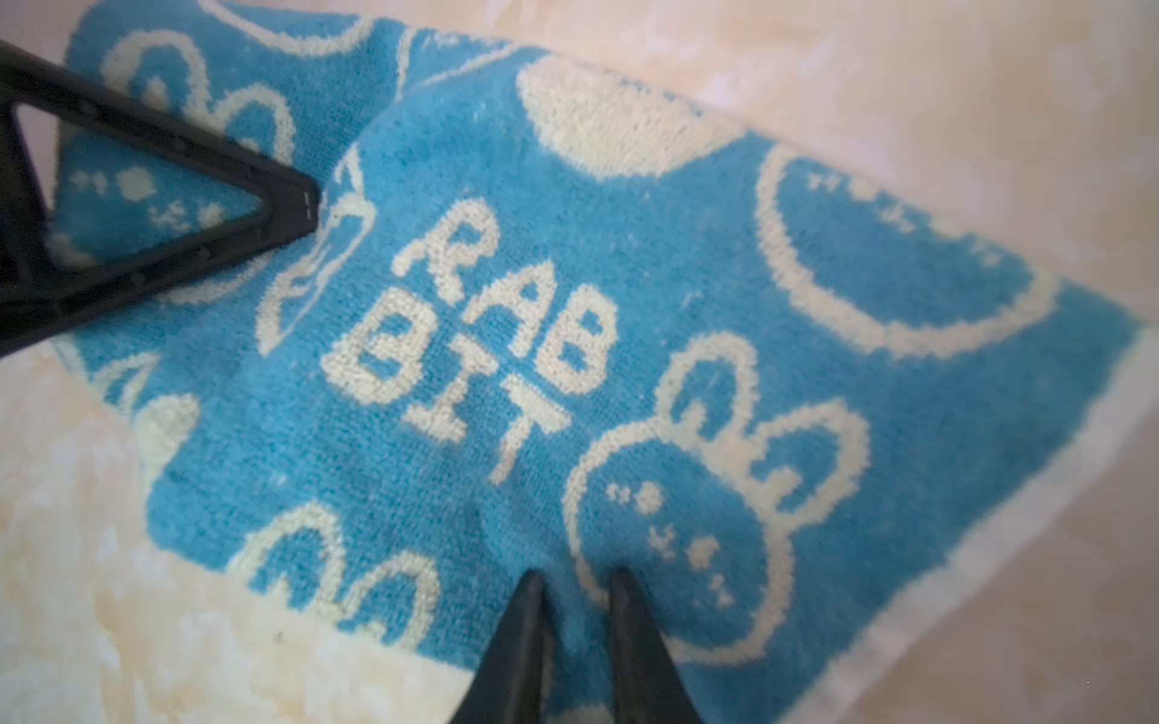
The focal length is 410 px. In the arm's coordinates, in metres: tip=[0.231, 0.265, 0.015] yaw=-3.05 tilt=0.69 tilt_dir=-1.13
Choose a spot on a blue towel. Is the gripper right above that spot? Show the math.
Blue towel: at (605, 340)
Where the gripper would land: (572, 594)
Offset right in the picture: about 0.010 m
Offset up in the picture: about 0.054 m
Picture right, in the arm's axes = (cos(yaw), sin(yaw)) = (cos(-3.05), sin(-3.05)) = (-0.996, -0.091)
Picture up, in the arm's axes = (-sin(yaw), cos(yaw)) = (0.091, -0.996)
Move = offset right * picture right + offset up * picture up = 0.010 * (-0.996, -0.091) + 0.054 * (0.091, -0.996) = (-0.005, -0.055) m
Goal = tip + move = (0.231, 0.265) + (-0.005, -0.055) = (0.226, 0.210) m
Length of the move = sqrt((-0.005)^2 + (-0.055)^2) = 0.055 m
Lined up (within 0.02 m)? 0.055 >= 0.02, so no
